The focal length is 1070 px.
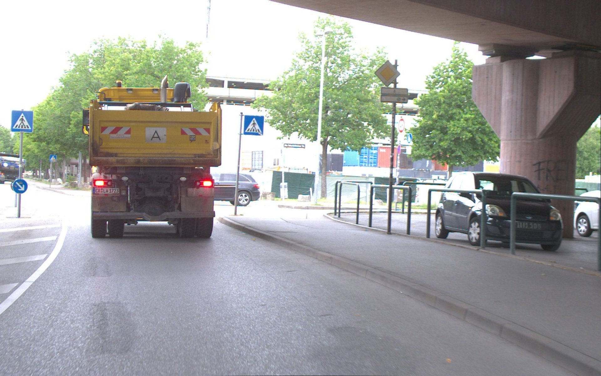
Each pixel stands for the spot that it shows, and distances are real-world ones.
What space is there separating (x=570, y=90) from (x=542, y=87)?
0.93 meters

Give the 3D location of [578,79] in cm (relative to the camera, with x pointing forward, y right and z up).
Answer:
(2646, 691, 257)

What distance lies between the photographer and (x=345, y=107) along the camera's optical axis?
62.2 metres

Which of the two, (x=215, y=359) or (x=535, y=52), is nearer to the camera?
(x=215, y=359)

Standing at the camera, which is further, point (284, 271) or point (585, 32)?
point (585, 32)

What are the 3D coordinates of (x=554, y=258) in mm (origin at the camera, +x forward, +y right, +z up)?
(18078, 4317, -1234)

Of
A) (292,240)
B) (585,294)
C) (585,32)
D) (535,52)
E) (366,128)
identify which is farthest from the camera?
(366,128)

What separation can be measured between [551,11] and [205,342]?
1839 centimetres

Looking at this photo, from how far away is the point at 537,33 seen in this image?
84.4ft

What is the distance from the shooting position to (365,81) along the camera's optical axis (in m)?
63.3

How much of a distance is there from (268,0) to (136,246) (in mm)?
8117

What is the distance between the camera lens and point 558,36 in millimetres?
25904

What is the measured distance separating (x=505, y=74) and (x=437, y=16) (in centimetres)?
459

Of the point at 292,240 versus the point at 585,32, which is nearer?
the point at 292,240

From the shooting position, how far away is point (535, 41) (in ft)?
89.0

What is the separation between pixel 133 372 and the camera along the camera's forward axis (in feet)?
26.2

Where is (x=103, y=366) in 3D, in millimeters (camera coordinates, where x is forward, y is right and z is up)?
(8195, -1489, -1385)

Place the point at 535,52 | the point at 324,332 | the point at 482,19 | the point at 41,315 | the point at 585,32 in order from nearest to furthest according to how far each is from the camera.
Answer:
the point at 324,332 < the point at 41,315 < the point at 482,19 < the point at 585,32 < the point at 535,52

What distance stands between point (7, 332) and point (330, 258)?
26.0ft

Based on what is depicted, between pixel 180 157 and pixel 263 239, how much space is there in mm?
2730

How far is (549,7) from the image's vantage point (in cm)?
2542

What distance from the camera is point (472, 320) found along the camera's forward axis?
1033 cm

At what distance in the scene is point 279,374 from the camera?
26.0 ft
